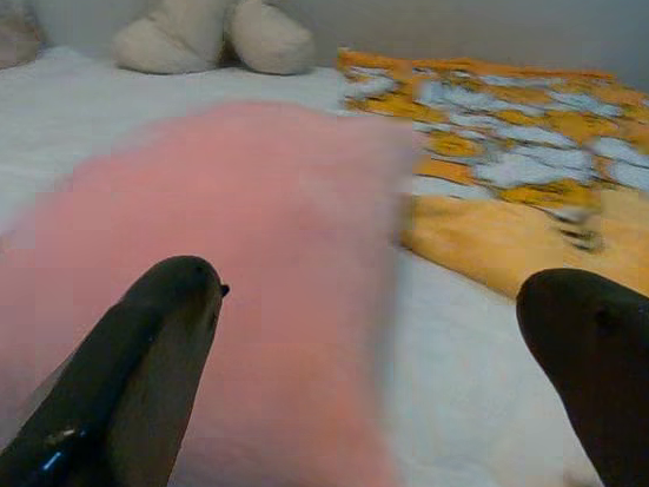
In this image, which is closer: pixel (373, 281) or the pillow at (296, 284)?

The pillow at (296, 284), by the look of it.

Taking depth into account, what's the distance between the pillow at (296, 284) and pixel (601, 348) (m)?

They're about 0.17 meters apart.

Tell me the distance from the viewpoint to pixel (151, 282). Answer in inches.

3 inches, roughly.

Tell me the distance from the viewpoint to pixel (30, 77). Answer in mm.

Pixel (30, 77) sits about 993 millimeters away.

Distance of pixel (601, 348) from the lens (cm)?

I'd say 8 centimeters.

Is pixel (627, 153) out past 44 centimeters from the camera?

yes

